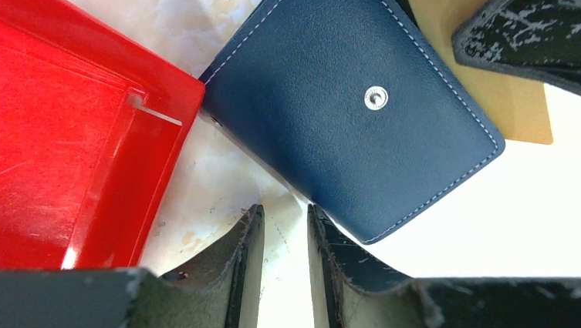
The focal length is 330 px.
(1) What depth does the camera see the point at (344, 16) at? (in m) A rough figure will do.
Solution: Maybe 0.12 meters.
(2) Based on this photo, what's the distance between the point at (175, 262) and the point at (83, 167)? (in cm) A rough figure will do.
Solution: Close to 5 centimeters.
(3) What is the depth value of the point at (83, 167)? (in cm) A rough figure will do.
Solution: 13 centimeters or so.
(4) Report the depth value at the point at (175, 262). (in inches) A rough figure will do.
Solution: That's 6 inches.
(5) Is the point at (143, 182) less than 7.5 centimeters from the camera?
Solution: No.
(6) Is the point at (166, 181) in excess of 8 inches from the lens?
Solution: No.
